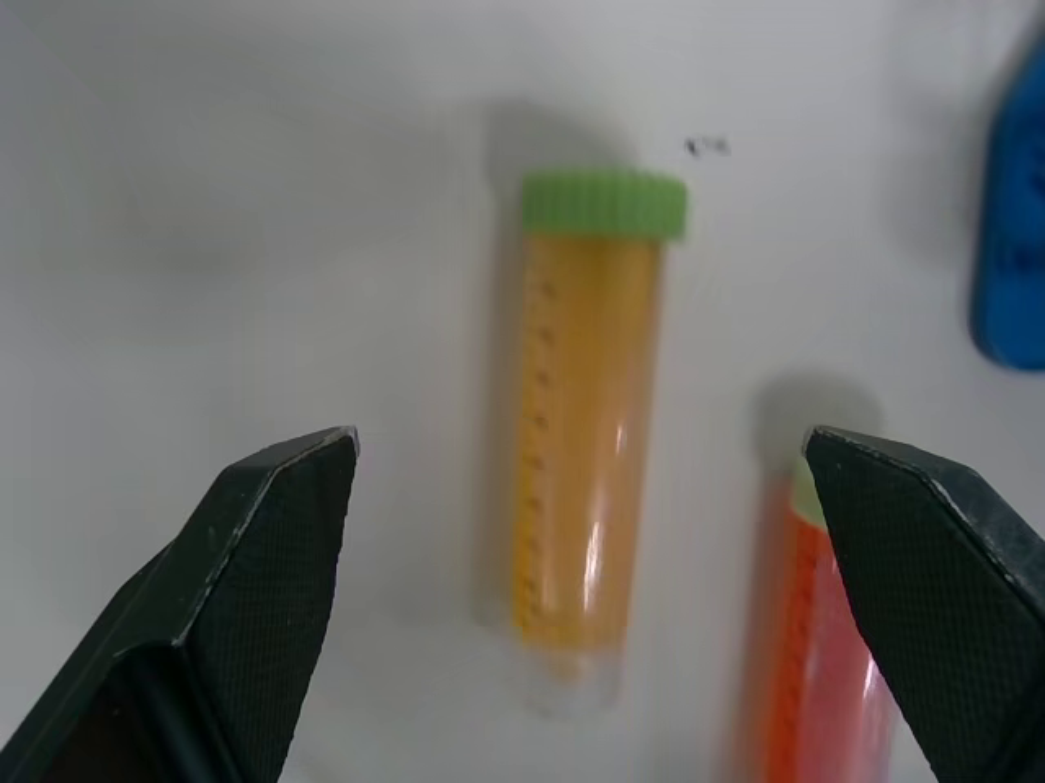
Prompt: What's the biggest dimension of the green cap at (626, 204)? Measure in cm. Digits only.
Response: 3.3

